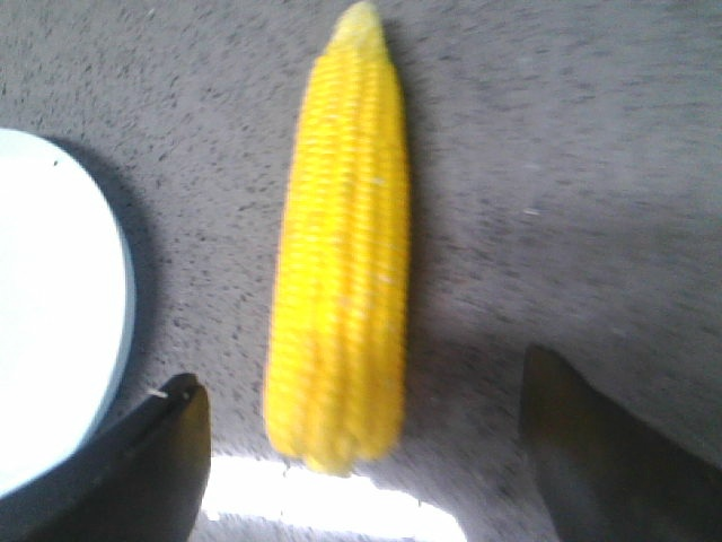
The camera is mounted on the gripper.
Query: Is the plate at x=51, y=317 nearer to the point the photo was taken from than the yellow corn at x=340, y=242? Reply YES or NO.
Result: NO
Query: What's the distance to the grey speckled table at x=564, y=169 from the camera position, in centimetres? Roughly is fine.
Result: 23 cm
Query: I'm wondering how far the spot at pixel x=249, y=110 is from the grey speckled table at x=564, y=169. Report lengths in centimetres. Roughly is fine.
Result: 15 cm
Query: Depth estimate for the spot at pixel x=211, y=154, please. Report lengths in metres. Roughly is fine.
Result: 0.26 m
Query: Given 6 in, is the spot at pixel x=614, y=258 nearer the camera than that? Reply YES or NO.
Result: NO
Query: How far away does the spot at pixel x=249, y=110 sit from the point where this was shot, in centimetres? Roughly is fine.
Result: 27 cm
